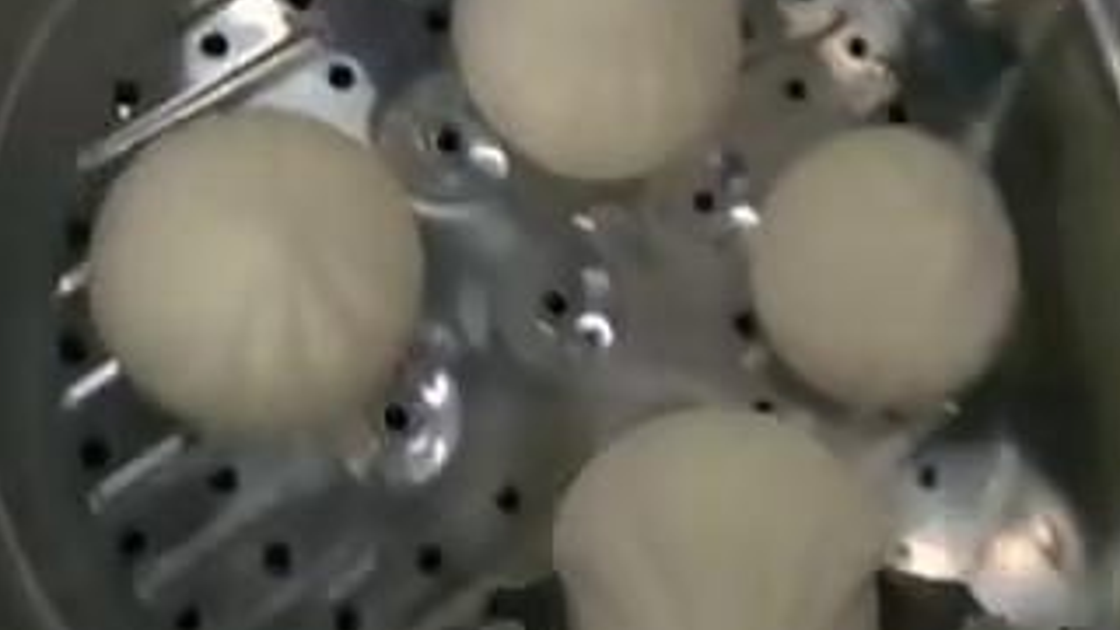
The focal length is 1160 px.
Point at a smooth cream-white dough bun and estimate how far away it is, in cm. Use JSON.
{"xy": [600, 1], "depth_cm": 27.1}
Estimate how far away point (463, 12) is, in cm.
28.2
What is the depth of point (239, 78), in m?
0.288
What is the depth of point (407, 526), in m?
0.293
